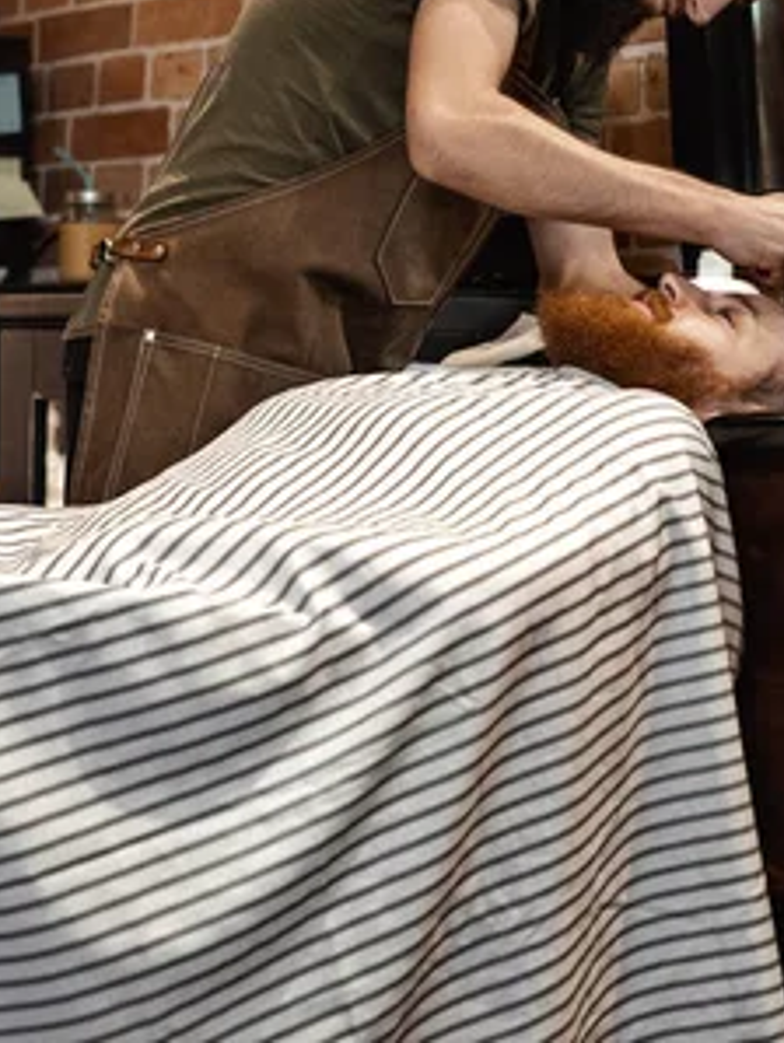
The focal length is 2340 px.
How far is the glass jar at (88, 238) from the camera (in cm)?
359.3
